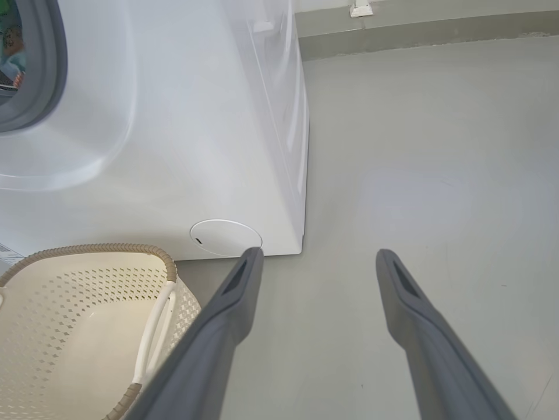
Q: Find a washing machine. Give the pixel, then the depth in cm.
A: (170, 146), 29 centimetres
